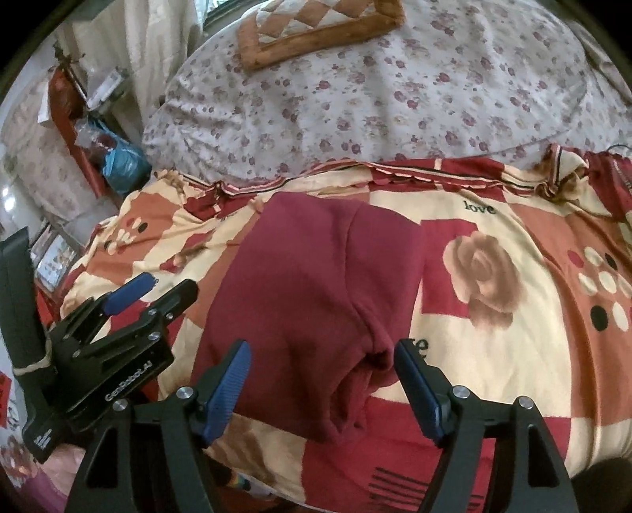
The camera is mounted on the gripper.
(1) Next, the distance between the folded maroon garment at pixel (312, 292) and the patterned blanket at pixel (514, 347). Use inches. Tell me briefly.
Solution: Best guess: 7.9 inches.
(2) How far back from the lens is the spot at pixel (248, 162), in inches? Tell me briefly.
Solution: The spot at pixel (248, 162) sits about 21.3 inches away.
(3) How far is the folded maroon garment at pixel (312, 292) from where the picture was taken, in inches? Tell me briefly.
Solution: It's roughly 8.2 inches from the lens.
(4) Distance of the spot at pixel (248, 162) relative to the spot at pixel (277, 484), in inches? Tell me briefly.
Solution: Roughly 24.7 inches.
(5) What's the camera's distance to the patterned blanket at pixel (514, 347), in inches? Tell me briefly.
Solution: 6.6 inches, roughly.
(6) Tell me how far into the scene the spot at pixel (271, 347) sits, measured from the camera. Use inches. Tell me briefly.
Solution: About 7.4 inches.
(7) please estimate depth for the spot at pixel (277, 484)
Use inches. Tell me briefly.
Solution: About 6.8 inches from the camera.
